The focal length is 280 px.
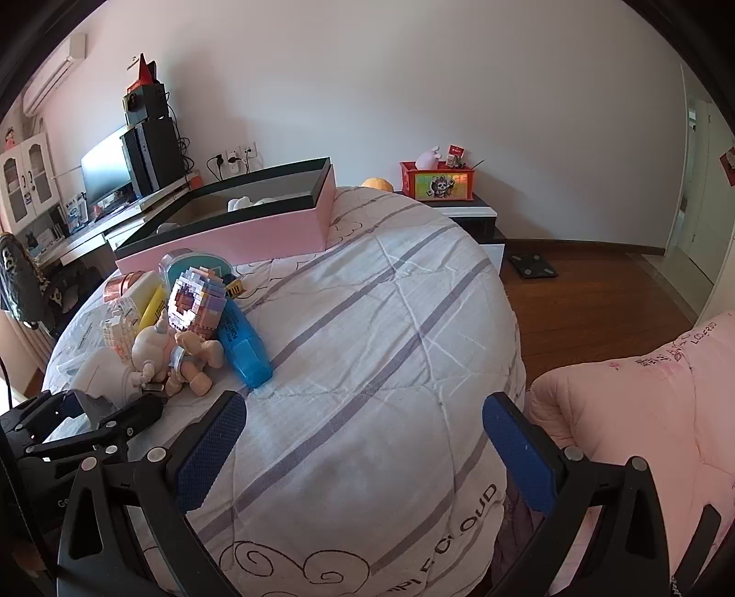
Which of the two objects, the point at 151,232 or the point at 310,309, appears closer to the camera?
the point at 310,309

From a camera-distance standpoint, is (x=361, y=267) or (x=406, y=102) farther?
(x=406, y=102)

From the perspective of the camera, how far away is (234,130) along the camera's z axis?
3.702 feet

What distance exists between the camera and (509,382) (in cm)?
14.6

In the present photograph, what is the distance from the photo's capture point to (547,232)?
5.068 feet

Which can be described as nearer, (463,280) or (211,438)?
(211,438)

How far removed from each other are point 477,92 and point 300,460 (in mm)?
1646

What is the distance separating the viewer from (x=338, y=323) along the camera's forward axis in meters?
0.190

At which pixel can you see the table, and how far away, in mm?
(391,322), 186 mm

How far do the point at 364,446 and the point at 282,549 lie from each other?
0.064 m

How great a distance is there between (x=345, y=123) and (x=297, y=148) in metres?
0.272

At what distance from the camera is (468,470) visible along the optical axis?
0.111m

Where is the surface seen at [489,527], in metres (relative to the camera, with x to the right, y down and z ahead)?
(0.066, 0.110, 0.105)

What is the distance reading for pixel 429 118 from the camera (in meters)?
1.150

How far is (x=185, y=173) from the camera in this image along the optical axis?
1.175 metres

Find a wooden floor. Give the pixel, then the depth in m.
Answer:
(588, 285), 1.292 m

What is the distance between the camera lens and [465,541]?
9.5cm

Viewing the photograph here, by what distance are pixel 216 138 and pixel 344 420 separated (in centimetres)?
160.1

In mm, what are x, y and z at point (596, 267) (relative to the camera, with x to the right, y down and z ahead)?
(1607, -320, 1423)
